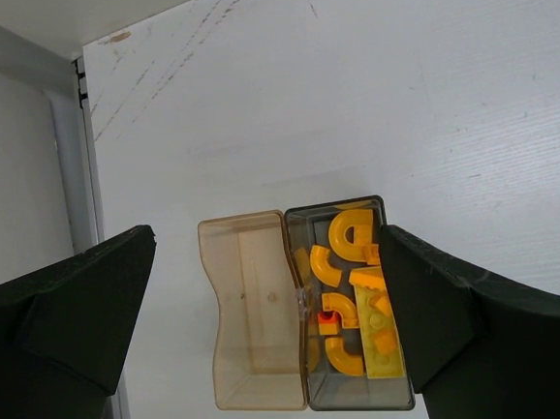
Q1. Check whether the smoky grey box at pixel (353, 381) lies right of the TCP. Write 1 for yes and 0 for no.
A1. 1

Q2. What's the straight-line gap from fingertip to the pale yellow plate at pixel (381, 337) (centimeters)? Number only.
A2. 22.7

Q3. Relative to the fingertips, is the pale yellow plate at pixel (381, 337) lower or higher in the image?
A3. lower

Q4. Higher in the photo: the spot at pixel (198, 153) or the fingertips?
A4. the spot at pixel (198, 153)

